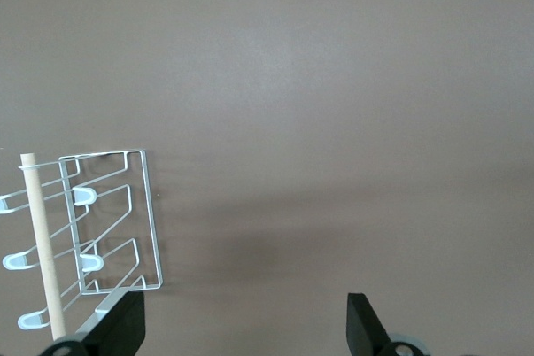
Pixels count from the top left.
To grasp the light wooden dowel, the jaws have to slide left.
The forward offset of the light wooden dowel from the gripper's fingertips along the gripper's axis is 206 millimetres.
